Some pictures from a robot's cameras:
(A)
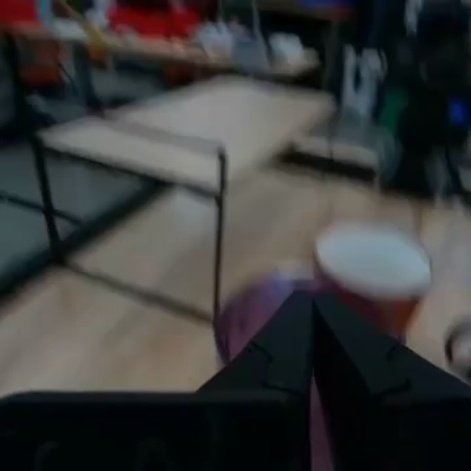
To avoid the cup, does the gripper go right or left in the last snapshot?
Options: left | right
left
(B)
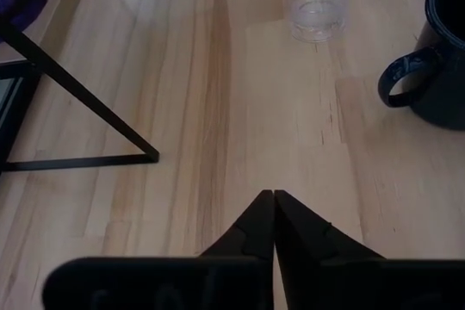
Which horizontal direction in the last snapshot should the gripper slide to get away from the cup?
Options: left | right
left
